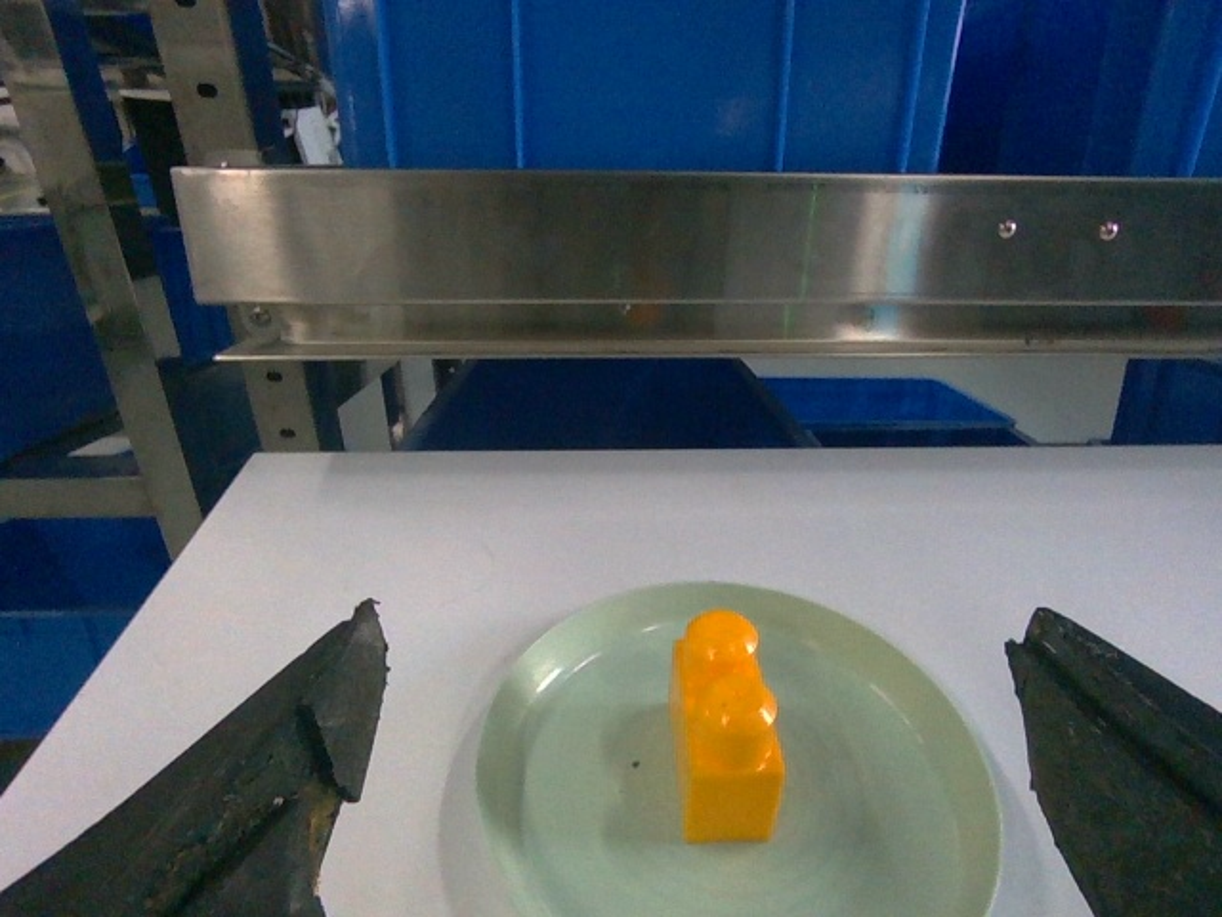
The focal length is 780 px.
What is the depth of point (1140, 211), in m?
0.429
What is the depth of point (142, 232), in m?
0.549
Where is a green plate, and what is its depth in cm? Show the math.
Location: (898, 841)
Endpoints: (478, 749), (976, 749)
Span in pixels = 976 - 478 = 498 px
Actual span ≈ 18.1 cm
Depth = focal length * actual span / span in pixels = 780 * 18.1 / 498 = 28.3 cm
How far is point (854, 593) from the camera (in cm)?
38.8
